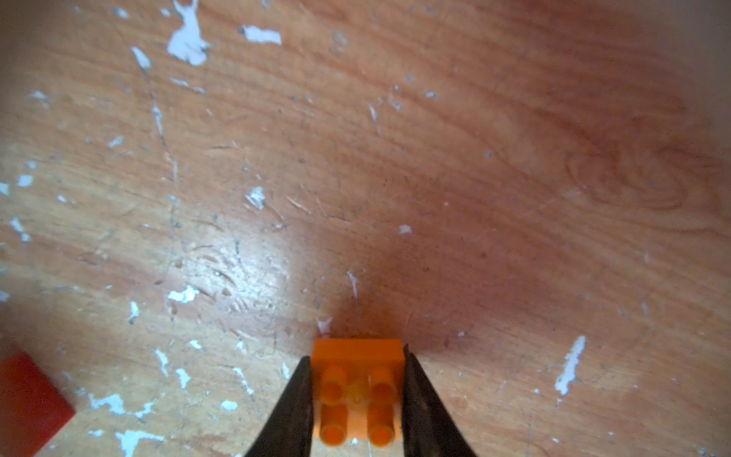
Distance from the claw tips to the small orange brick at [358, 392] is estimated at 0.4 in.
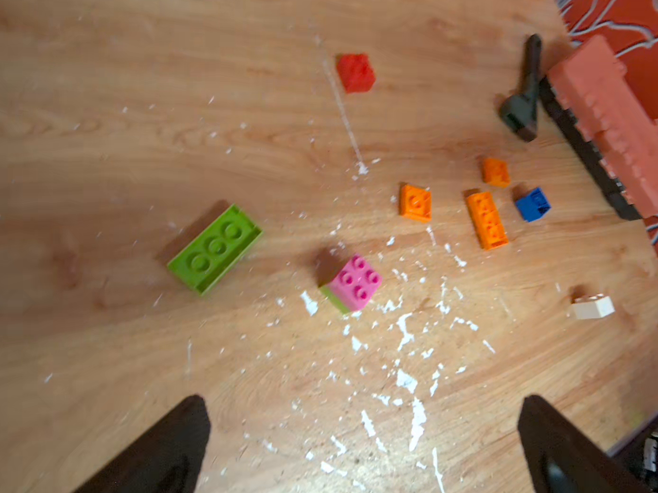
Distance from the claw tips to the long orange brick at [486, 220] is estimated at 12.8 in.
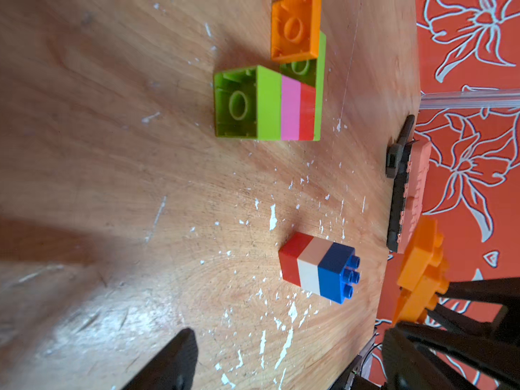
Distance from the claw tips to the loose orange brick is estimated at 6.4 in.
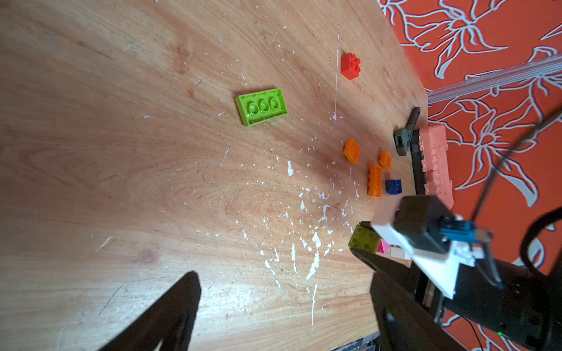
Distance from the claw tips to the long lime brick at [261, 106] is estimated at 7.2 in.
